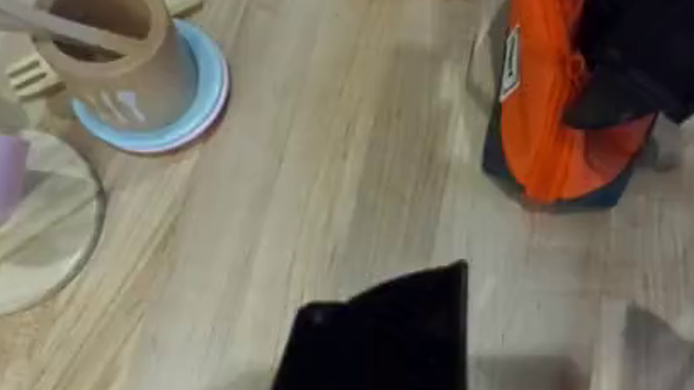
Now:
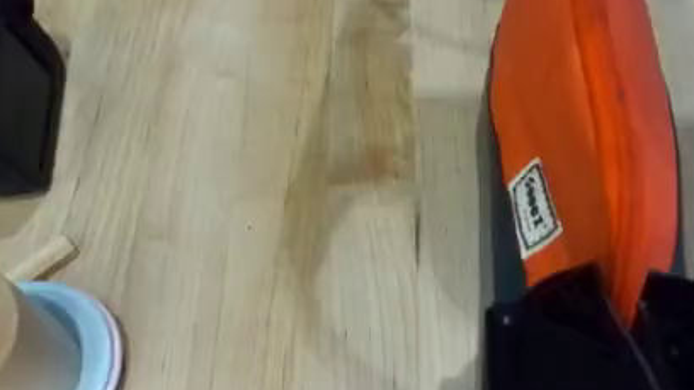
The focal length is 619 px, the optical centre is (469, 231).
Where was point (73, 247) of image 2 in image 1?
[200, 1]
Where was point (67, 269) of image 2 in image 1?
[193, 16]
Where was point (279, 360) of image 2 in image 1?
[345, 120]
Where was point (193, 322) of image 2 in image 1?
[283, 78]
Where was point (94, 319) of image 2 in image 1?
[211, 56]
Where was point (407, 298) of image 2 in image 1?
[453, 96]
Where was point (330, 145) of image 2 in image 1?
out of view
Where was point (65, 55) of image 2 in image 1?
out of view
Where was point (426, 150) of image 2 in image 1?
out of view
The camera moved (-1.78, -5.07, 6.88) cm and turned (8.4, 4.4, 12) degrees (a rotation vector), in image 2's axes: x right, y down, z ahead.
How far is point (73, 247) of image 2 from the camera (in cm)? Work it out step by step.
In image 1: (200, 1)
Lens distortion: small
Without the rotation = (200, 1) rotated by (-8.4, -4.4, -12) degrees = (119, 157)
Disparity in y = 157 − 247 = -90 px
Pixels from centre = 157 − 231 = -74 px
Depth = (focal length × move down − pixels from centre × move ahead) ÷ disparity = (619 × (-5.07) − (-74) × 6.88) ÷ (-90) = (-3138.33 − (-509.12)) ÷ (-90) = -2629.21 ÷ (-90) = 29.2 cm
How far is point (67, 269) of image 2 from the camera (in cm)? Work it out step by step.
In image 1: (193, 16)
Lens distortion: small
Without the rotation = (193, 16) rotated by (-8.4, -4.4, -12) degrees = (114, 173)
Disparity in y = 173 − 269 = -96 px
Pixels from centre = 173 − 231 = -58 px
Depth = (focal length × move down − pixels from centre × move ahead) ÷ disparity = (619 × (-5.07) − (-58) × 6.88) ÷ (-96) = (-3138.33 − (-399.04)) ÷ (-96) = -2739.29 ÷ (-96) = 28.5 cm
